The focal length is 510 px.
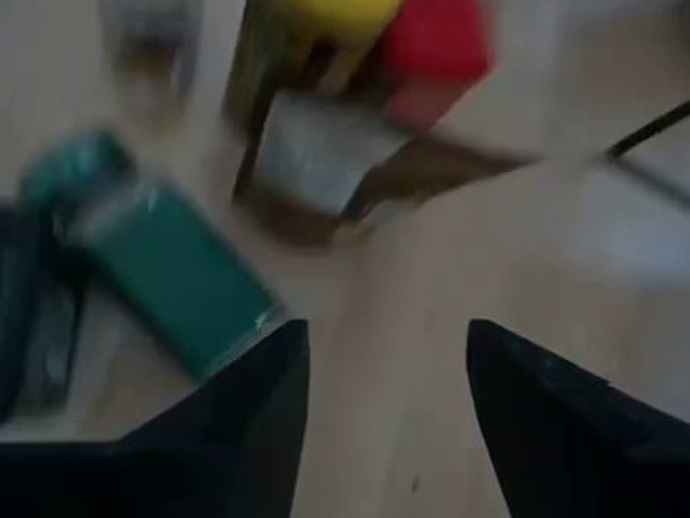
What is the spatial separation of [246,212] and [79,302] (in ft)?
0.264

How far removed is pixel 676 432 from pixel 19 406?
14.2 cm

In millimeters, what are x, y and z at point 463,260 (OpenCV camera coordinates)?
(64, 1, 273)

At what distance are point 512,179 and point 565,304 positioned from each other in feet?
0.257

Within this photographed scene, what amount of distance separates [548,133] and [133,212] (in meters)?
0.253

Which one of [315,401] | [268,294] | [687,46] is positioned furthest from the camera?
[687,46]

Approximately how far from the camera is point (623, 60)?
360 mm

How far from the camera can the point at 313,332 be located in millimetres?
235

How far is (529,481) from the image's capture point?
3.09 inches

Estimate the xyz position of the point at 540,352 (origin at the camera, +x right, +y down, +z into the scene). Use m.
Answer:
(0.034, 0.016, 0.087)

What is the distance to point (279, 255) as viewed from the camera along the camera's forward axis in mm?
238

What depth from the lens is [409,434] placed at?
9.41 inches

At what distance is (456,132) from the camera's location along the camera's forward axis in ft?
0.959

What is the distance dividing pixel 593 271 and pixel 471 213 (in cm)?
8.7

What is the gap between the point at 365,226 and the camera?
0.225 meters

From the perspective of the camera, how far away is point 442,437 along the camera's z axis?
0.244 metres

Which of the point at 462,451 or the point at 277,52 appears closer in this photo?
the point at 277,52

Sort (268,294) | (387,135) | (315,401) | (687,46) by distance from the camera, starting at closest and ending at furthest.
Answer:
(387,135) < (268,294) < (315,401) < (687,46)

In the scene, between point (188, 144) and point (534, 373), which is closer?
point (534, 373)

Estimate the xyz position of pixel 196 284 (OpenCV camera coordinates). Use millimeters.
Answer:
(-53, 9, 179)

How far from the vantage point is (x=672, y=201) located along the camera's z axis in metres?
0.341

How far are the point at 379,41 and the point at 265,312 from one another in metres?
0.110

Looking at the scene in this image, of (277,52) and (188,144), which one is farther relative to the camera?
(188,144)
